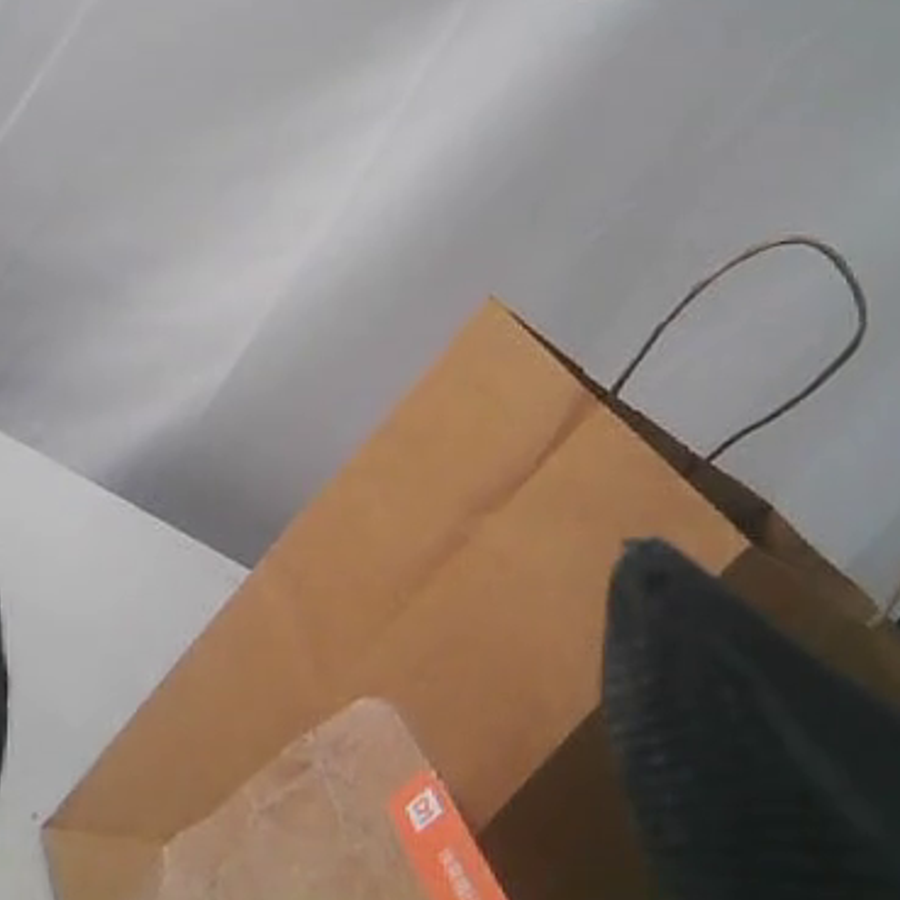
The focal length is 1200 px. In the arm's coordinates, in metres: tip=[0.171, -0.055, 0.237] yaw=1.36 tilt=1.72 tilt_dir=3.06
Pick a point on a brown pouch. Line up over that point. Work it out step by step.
Brown pouch: at (318, 850)
Where the gripper would land: below the picture
Gap right in the picture ≈ 0.089 m
Gap up in the picture ≈ 0.162 m
Picture right, in the arm's axes = (cos(yaw), sin(yaw)) = (cos(1.36), sin(1.36)) = (0.209, 0.978)
Picture up, in the arm's axes = (-sin(yaw), cos(yaw)) = (-0.978, 0.209)
Move = gap right × picture right + gap up × picture up = 0.089 × (0.209, 0.978) + 0.162 × (-0.978, 0.209) = (-0.140, 0.121) m
Target = tip + move = (0.171, -0.055) + (-0.140, 0.121) = (0.031, 0.066) m
Distance to move = √((-0.140)² + 0.121²) = 0.185 m
Lined up already (within 0.02 m)? 0.185 ≥ 0.02, so no
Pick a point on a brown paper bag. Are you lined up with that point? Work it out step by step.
Brown paper bag: at (489, 535)
Where the gripper would land: below the picture
Gap right in the picture ≈ 0.095 m
Gap up in the picture ≈ 0.237 m
Picture right, in the arm's axes = (cos(yaw), sin(yaw)) = (cos(1.36), sin(1.36)) = (0.209, 0.978)
Picture up, in the arm's axes = (-sin(yaw), cos(yaw)) = (-0.978, 0.209)
Move = gap right × picture right + gap up × picture up = 0.095 × (0.209, 0.978) + 0.237 × (-0.978, 0.209) = (-0.212, 0.142) m
Target = tip + move = (0.171, -0.055) + (-0.212, 0.142) = (-0.041, 0.087) m
Distance to move = √((-0.212)² + 0.142²) = 0.255 m
Lined up (within 0.02 m)? 0.255 ≥ 0.02, so no
